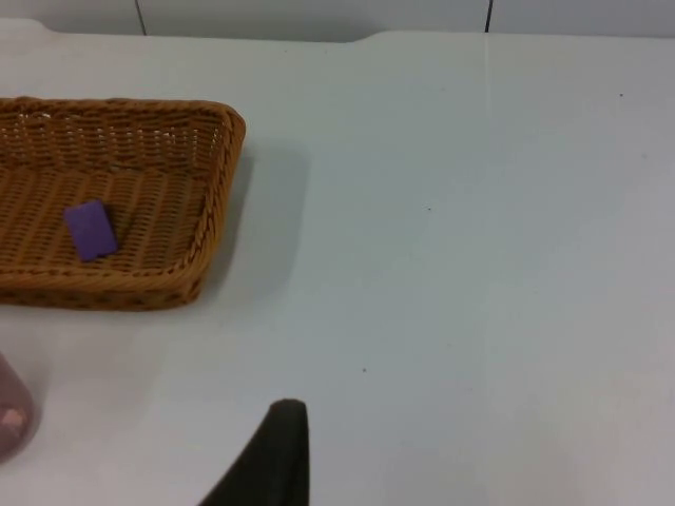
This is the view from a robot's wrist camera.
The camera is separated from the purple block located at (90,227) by 0.49 m.
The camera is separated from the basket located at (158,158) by 0.57 m.
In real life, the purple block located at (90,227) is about 0.04 m long.
